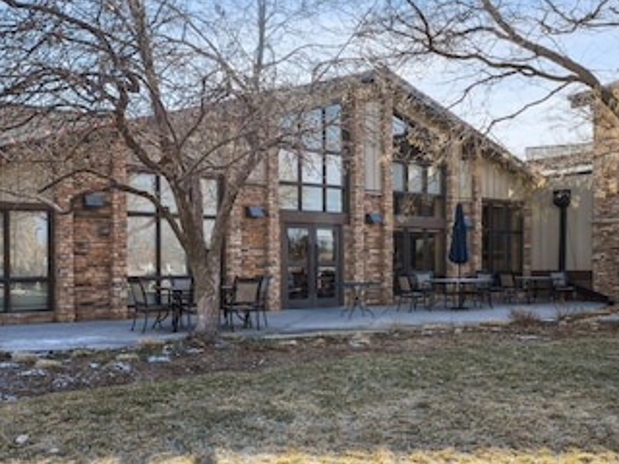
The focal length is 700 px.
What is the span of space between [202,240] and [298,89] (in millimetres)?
2500

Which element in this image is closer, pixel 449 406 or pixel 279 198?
pixel 449 406

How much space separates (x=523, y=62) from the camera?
32.1ft

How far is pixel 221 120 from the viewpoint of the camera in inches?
374

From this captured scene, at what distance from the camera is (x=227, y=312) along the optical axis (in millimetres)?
11964

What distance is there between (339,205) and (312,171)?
52.9 inches

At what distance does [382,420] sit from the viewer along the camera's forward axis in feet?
17.5

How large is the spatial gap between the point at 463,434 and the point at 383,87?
813 cm

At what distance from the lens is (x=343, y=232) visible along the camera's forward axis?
17.3 metres

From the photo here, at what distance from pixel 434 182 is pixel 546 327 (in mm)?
8039

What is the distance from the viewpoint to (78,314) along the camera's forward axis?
1355 cm

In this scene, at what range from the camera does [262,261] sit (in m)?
15.9

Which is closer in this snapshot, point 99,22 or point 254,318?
point 99,22

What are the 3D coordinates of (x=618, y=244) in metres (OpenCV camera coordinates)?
(8.06, 0.34, 17.85)

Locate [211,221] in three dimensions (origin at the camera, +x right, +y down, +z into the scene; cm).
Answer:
(-212, -21, 1537)

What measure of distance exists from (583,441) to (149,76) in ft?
19.8

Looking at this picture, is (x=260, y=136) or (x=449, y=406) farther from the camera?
(x=260, y=136)

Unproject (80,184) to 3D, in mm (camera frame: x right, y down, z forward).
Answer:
(-4320, -871, 13458)

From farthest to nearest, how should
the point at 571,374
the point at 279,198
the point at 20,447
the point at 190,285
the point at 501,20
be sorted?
the point at 279,198
the point at 190,285
the point at 501,20
the point at 571,374
the point at 20,447

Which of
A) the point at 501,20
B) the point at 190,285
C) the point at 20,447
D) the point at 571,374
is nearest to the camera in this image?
the point at 20,447

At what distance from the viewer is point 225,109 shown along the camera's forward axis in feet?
30.7

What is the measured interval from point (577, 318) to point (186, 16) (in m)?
9.28

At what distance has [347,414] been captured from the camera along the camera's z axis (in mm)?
5541
